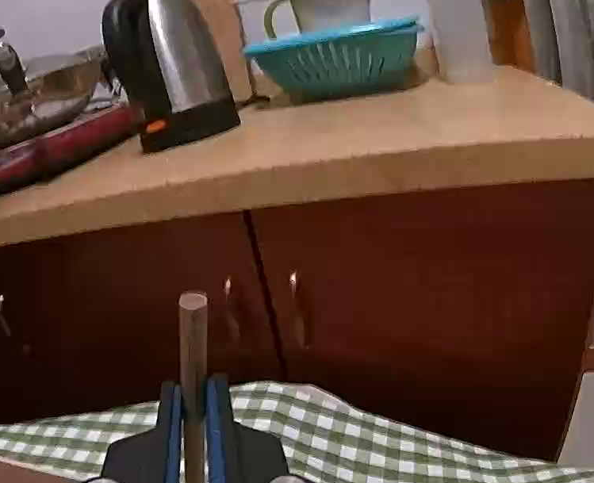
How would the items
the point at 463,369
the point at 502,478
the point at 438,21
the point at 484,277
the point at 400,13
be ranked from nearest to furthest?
the point at 502,478 → the point at 484,277 → the point at 463,369 → the point at 438,21 → the point at 400,13

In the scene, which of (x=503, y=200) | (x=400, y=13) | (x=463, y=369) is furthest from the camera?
(x=400, y=13)

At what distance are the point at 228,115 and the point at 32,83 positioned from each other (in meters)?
0.309

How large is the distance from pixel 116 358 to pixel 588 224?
592 millimetres

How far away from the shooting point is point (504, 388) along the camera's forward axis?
20.49 inches

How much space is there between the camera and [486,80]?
681mm

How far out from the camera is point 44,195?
568 mm

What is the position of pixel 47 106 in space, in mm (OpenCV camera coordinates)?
(-403, -233, 711)

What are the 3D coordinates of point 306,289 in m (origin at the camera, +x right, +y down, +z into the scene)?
(0.010, 0.049, 0.507)

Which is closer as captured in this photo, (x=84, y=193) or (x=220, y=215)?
(x=220, y=215)

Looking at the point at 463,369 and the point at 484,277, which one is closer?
the point at 484,277

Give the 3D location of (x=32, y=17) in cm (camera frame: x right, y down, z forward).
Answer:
(-61.1, -56.7, 97.1)

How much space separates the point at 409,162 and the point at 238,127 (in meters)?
0.327

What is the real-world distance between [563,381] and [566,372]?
14 millimetres

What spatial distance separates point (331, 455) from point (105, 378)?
369 mm

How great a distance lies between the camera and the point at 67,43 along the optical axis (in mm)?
990

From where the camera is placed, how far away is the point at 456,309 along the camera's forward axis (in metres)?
0.489

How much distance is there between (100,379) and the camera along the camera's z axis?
629 millimetres

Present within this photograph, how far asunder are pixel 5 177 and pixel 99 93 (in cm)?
29.1

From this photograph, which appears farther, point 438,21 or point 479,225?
point 438,21

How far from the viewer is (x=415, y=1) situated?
33.77 inches

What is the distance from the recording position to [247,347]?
1.827ft

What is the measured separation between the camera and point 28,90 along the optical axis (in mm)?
631
